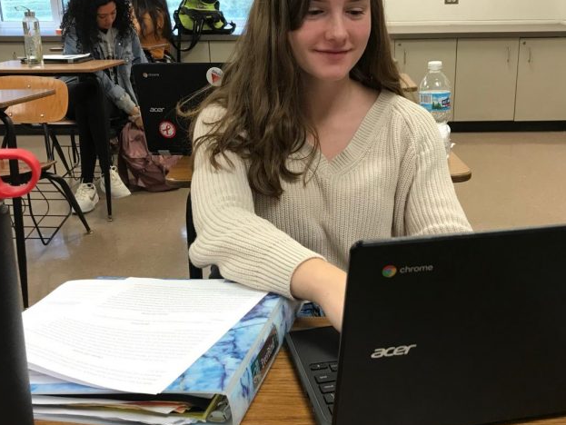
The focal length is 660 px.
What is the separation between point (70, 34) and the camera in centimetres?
393

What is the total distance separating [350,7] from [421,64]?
412cm

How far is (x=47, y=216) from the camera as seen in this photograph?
3.58m

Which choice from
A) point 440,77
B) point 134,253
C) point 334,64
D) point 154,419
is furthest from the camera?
point 440,77

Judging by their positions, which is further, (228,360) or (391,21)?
(391,21)

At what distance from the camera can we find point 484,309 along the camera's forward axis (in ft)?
1.64

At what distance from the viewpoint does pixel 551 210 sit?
130 inches

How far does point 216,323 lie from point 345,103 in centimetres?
59

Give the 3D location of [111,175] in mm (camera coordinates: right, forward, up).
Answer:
(-963, 3800, 208)

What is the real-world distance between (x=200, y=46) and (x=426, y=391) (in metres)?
4.74

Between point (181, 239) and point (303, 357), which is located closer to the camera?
point (303, 357)

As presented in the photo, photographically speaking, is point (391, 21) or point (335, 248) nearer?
point (335, 248)

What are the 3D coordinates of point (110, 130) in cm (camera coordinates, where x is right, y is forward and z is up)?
(-103, 403, 49)

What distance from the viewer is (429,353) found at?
1.70 feet

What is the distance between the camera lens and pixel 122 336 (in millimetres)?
711

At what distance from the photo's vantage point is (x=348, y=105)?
119 centimetres

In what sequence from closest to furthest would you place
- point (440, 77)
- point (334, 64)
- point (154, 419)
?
point (154, 419) < point (334, 64) < point (440, 77)

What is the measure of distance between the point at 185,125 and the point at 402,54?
3140 millimetres

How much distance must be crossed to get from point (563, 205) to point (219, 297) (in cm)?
299

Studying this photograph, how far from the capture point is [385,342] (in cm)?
50

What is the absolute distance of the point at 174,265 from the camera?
2.85m

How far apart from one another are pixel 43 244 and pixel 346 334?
2.91 metres

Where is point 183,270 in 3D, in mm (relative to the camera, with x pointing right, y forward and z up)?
(-417, 2820, -242)
